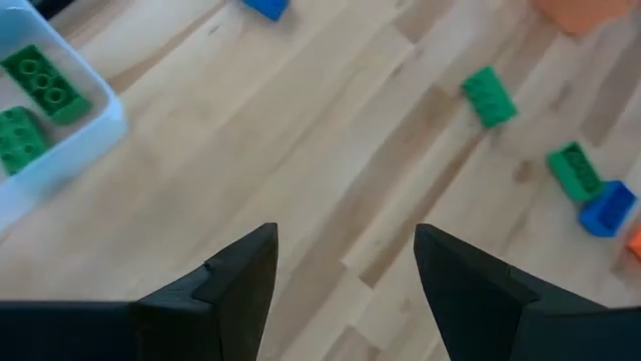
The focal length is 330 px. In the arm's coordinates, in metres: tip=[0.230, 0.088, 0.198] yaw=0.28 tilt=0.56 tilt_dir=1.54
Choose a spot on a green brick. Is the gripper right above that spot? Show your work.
Green brick: pixel (571, 165)
Where the gripper would land: (292, 242)
Error right in the image: about 0.319 m
Error up in the image: about 0.086 m
Image right, in the arm's axes = (cos(yaw), sin(yaw)) = (cos(0.28), sin(0.28)) = (0.961, 0.276)
Image up, in the arm's axes = (-sin(yaw), cos(yaw)) = (-0.276, 0.961)
Move = error right * image right + error up * image up = 0.319 * (0.961, 0.276) + 0.086 * (-0.276, 0.961) = (0.283, 0.171) m
New position = tip + move = (0.230, 0.088) + (0.283, 0.171) = (0.513, 0.259) m
Length of the move = sqrt(0.283^2 + 0.171^2) = 0.331 m
Lined up (within 0.02 m)? 0.331 >= 0.02, so no
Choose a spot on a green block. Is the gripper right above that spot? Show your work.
Green block: pixel (27, 65)
Where the gripper would land: (292, 242)
Error right in the image: about -0.234 m
Error up in the image: about 0.150 m
Image right, in the arm's axes = (cos(yaw), sin(yaw)) = (cos(0.28), sin(0.28)) = (0.961, 0.276)
Image up, in the arm's axes = (-sin(yaw), cos(yaw)) = (-0.276, 0.961)
Move = error right * image right + error up * image up = -0.234 * (0.961, 0.276) + 0.150 * (-0.276, 0.961) = (-0.266, 0.080) m
New position = tip + move = (0.230, 0.088) + (-0.266, 0.080) = (-0.036, 0.168) m
Length of the move = sqrt((-0.266)^2 + 0.080^2) = 0.278 m
Lined up (within 0.02 m)? 0.278 >= 0.02, so no
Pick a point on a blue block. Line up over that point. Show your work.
Blue block: pixel (604, 212)
Where the gripper would land: (292, 242)
Error right in the image: about 0.357 m
Error up in the image: about 0.034 m
Image right, in the arm's axes = (cos(yaw), sin(yaw)) = (cos(0.28), sin(0.28)) = (0.961, 0.276)
Image up, in the arm's axes = (-sin(yaw), cos(yaw)) = (-0.276, 0.961)
Move = error right * image right + error up * image up = 0.357 * (0.961, 0.276) + 0.034 * (-0.276, 0.961) = (0.334, 0.131) m
New position = tip + move = (0.230, 0.088) + (0.334, 0.131) = (0.564, 0.219) m
Length of the move = sqrt(0.334^2 + 0.131^2) = 0.359 m
Already lined up (within 0.02 m)? 0.359 >= 0.02, so no
